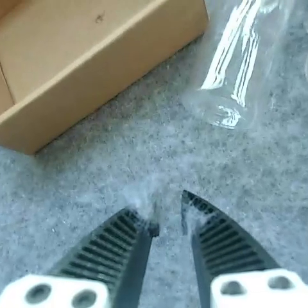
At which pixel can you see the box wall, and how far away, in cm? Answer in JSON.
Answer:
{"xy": [92, 76], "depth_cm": 16.9}

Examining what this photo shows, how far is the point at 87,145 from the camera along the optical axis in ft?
0.621

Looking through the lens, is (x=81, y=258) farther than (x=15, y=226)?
No

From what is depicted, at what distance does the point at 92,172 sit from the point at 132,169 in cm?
2.7

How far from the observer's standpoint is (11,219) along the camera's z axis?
0.639ft

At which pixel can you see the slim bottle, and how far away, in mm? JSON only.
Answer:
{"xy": [233, 71], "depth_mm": 166}

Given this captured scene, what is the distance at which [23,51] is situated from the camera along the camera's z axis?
0.232 meters

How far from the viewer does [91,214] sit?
0.572 feet

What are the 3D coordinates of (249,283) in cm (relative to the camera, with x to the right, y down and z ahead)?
(2.5, 3.4, 7.5)

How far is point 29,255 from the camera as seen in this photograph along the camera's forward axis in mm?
182

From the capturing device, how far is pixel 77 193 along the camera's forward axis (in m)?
0.182

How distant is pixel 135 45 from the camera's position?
0.537ft

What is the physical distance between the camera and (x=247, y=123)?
15.5cm

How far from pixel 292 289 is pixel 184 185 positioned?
9.0cm

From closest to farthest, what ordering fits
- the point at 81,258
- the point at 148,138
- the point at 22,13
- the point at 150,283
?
the point at 81,258 → the point at 150,283 → the point at 148,138 → the point at 22,13

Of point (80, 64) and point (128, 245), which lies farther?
point (80, 64)

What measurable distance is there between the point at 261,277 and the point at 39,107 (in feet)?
0.473

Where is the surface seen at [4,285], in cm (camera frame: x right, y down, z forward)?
(-9.1, 8.1, 18.2)

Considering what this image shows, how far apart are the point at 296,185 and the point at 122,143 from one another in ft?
0.330
